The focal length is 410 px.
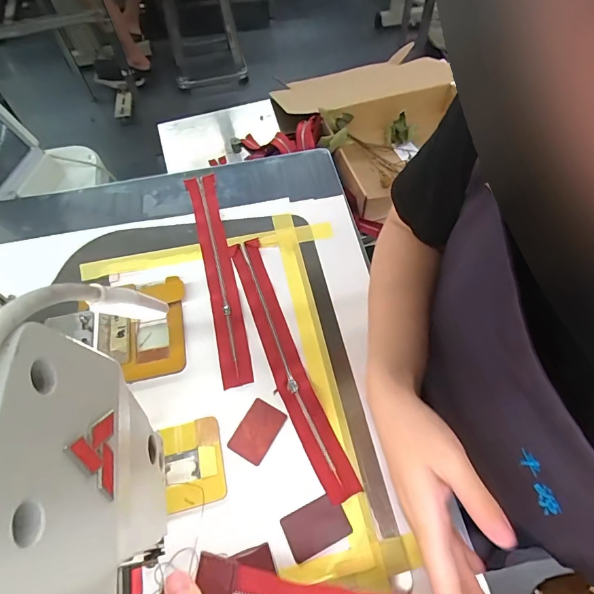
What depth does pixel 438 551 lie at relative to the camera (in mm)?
252

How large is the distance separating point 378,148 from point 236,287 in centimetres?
61.9

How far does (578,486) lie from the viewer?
233 mm

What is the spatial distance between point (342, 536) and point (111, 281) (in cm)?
35.6

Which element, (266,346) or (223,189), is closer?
(266,346)

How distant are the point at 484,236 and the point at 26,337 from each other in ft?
0.875

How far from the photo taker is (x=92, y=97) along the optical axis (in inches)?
94.43

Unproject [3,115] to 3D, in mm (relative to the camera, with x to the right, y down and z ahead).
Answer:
(-478, -296, 658)

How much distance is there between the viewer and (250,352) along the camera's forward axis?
417 mm

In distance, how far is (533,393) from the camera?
0.827 feet

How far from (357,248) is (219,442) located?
0.858 feet

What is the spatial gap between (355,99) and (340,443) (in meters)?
1.069

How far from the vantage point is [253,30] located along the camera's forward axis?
2455mm

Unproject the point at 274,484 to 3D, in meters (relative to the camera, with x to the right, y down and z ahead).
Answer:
(-0.019, 0.163, 0.357)

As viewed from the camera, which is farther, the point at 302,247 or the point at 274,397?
the point at 302,247

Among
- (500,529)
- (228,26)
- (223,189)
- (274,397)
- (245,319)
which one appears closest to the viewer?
(500,529)

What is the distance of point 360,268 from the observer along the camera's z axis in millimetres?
467

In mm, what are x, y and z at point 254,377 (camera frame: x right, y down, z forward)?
(-42, 80, 405)

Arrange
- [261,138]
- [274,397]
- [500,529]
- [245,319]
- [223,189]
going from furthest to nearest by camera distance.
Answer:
[261,138], [223,189], [245,319], [274,397], [500,529]

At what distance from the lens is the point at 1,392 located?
5.44 inches

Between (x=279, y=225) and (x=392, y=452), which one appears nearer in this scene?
(x=392, y=452)

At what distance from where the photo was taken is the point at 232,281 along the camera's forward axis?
0.461 meters

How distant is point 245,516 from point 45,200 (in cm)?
48.6
